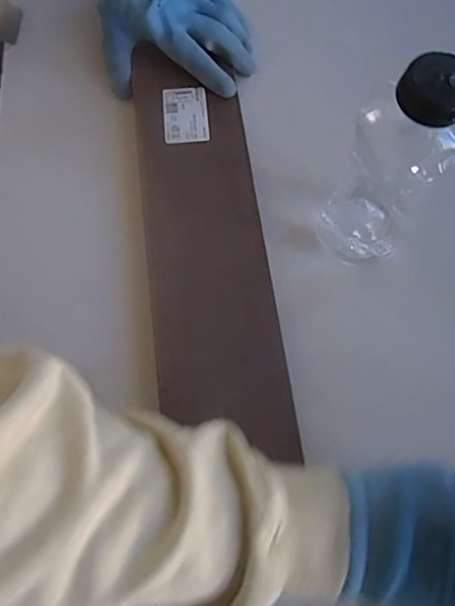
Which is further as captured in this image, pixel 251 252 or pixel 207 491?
pixel 251 252

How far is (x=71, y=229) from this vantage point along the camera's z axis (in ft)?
1.764

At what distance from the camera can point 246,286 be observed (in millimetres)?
460

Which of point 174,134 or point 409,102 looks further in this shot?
point 174,134

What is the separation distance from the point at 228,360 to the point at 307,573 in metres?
0.159

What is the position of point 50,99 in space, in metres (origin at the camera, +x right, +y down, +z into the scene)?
(-0.176, -0.204, 0.541)

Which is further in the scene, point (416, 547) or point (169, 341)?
point (169, 341)

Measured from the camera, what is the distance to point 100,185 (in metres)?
0.533

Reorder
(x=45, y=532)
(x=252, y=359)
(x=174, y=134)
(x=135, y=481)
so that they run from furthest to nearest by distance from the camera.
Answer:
(x=174, y=134) → (x=252, y=359) → (x=135, y=481) → (x=45, y=532)

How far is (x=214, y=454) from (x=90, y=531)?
7.6 cm

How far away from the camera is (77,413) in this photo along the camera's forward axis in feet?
1.025

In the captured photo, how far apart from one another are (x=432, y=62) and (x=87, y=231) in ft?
1.184

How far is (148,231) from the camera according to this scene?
0.481m

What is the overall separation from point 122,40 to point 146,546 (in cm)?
43.0

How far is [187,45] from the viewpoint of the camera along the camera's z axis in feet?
1.622

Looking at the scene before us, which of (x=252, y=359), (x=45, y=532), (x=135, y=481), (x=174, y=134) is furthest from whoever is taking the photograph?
(x=174, y=134)

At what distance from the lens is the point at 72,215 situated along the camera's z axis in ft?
1.772

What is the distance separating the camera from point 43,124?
541 mm

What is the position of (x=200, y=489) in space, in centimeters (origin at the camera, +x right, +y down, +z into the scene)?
(-1.3, 9.4, 31.6)

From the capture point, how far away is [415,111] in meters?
0.285

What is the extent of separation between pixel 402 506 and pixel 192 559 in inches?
4.74

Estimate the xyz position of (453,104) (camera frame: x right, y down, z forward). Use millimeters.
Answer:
(120, -105, 279)

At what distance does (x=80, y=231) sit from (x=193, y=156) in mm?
133
